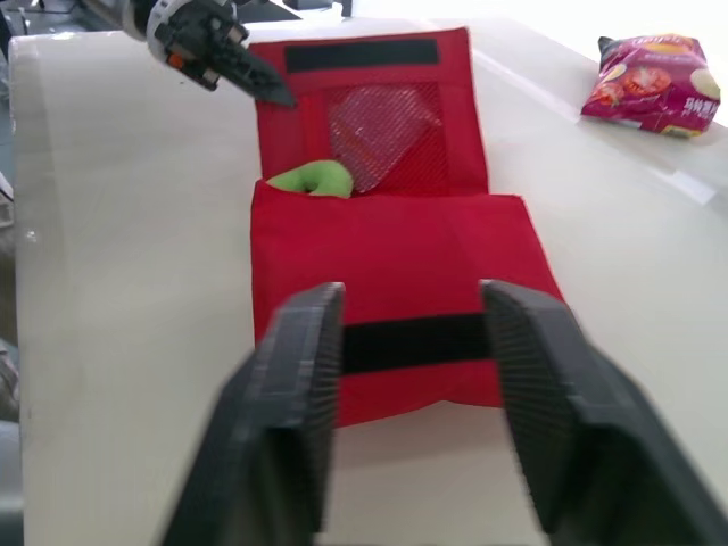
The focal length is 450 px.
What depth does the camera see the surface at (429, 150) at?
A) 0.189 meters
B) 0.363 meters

B)

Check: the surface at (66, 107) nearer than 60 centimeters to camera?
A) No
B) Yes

B)

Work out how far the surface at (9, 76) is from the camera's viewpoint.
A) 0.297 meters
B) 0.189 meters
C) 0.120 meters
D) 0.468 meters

D)

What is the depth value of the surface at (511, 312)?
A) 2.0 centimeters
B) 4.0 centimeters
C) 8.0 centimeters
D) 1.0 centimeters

C)

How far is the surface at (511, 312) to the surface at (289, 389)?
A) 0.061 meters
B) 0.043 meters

B)

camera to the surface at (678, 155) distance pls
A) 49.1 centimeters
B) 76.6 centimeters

A)

